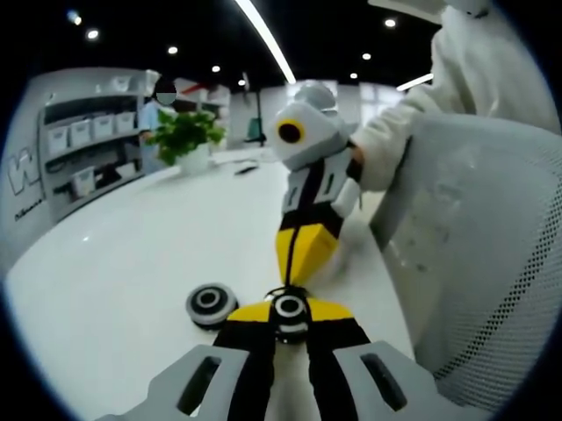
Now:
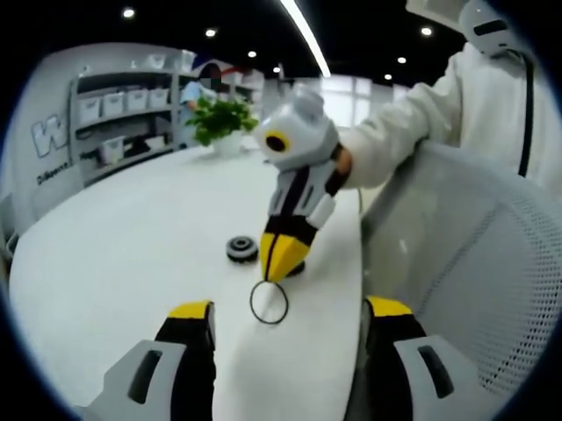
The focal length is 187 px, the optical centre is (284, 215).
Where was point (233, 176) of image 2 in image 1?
[200, 195]
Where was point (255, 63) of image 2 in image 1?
[219, 78]
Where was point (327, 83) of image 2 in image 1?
[293, 90]
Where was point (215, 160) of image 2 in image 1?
[183, 179]
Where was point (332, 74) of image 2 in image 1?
[297, 80]
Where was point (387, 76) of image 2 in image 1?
[353, 75]
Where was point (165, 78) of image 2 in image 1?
[130, 101]
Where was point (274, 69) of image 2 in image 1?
[239, 82]
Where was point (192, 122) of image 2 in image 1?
[153, 140]
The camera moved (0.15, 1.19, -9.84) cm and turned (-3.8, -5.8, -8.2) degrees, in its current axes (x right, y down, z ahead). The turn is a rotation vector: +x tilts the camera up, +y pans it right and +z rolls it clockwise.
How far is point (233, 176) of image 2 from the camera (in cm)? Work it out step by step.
Same point in image 1: (200, 195)
Lens distortion: too large to triangulate
Estimated depth ≈ 55.2 cm
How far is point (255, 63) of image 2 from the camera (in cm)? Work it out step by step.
Same point in image 1: (219, 78)
Lens distortion: too large to triangulate
Estimated depth ≈ 349.1 cm
